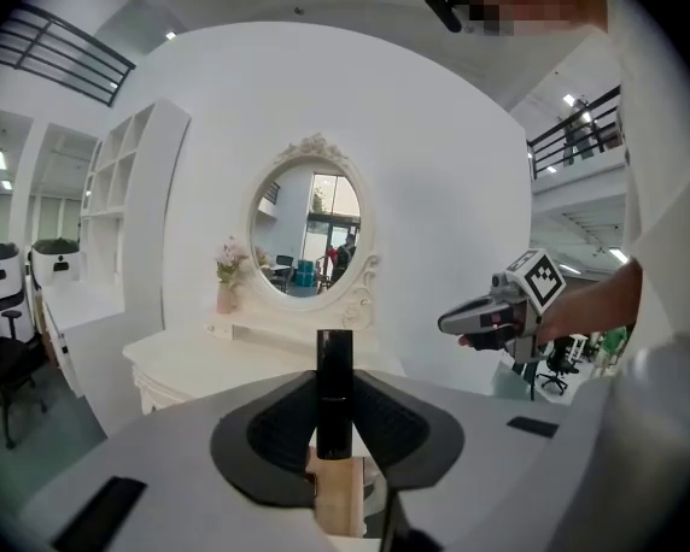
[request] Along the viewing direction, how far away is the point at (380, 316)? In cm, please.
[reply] From the lens, the point at (380, 316) is about 72.5 cm away.
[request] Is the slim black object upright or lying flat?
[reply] It is upright, between the gripper's jaws.
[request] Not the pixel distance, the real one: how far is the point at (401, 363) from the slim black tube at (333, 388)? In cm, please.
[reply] Measured in 3D, the distance from the point at (401, 363) to the slim black tube at (333, 388) is 76.7 cm.
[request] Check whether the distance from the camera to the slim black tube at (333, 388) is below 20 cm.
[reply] yes
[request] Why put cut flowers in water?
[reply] Water keeps the stems hydrated so the flowers stay fresh for longer.
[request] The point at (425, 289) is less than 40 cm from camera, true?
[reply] no
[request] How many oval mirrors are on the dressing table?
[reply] Just one.
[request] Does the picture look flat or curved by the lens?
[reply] It looks strongly curved, as with a wide fisheye lens, and the corners are dark.
